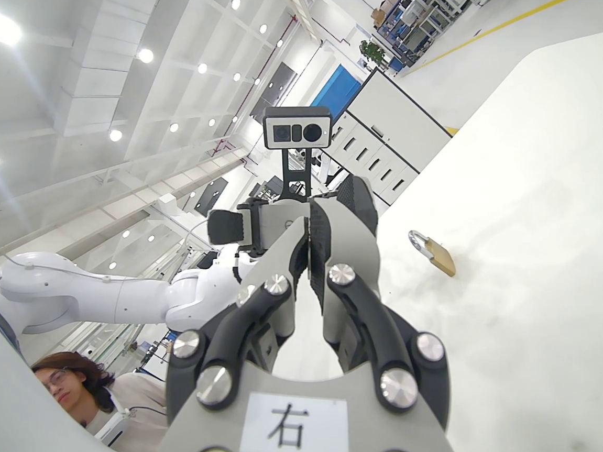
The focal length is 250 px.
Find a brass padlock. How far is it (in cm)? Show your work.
Position in the image: (434, 254)
Edges: (410, 231), (456, 272)
Size in pixels = sqrt((456 - 410)^2 + (272 - 231)^2) = 62 px
Actual size ≈ 6.9 cm
Depth = focal length * actual size / size in pixels = 250 * 6.9 / 62 = 27.8 cm
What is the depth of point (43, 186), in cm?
320.0
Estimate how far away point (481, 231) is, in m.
0.290
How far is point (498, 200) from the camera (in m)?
0.293
